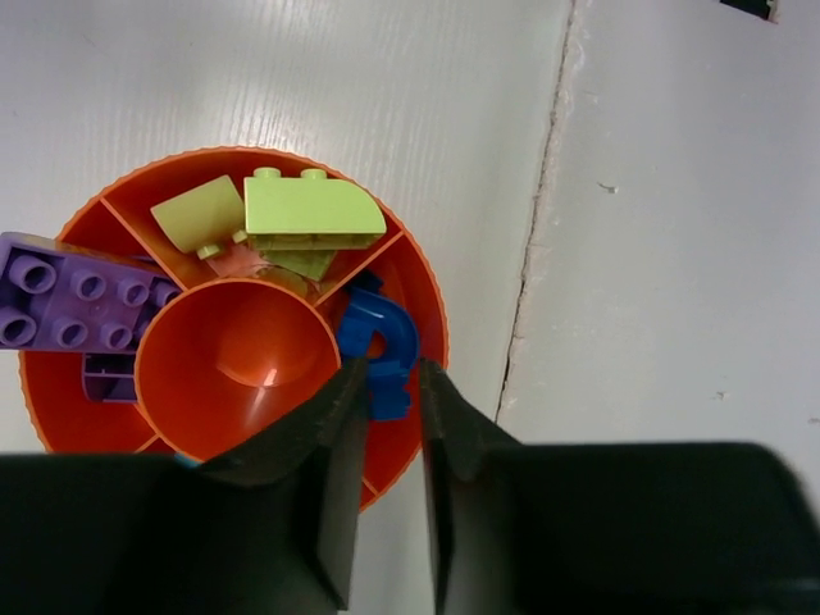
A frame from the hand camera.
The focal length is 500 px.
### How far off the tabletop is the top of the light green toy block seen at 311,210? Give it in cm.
10.4cm

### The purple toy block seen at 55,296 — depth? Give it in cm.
14.9cm

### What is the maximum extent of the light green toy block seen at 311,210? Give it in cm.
4.5cm

